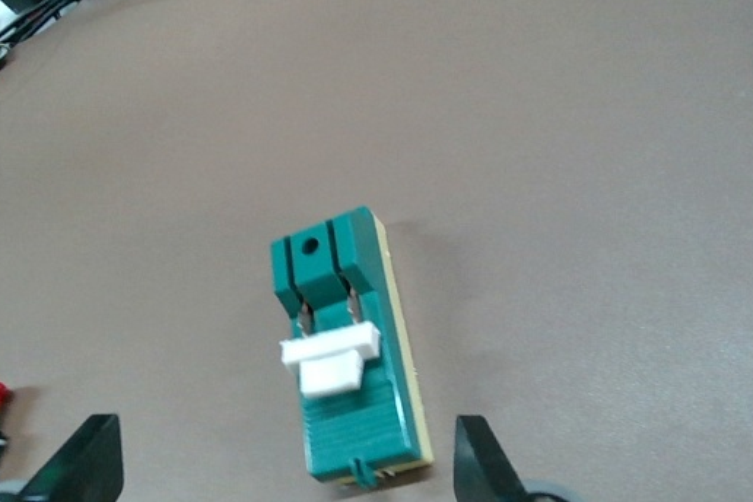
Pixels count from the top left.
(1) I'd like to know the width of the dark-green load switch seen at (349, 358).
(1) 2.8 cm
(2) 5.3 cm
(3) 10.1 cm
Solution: (2)
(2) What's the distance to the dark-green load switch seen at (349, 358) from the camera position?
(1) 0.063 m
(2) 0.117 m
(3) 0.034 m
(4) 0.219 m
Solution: (4)
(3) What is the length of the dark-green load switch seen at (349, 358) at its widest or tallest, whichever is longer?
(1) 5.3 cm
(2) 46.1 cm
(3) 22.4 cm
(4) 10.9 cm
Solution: (4)
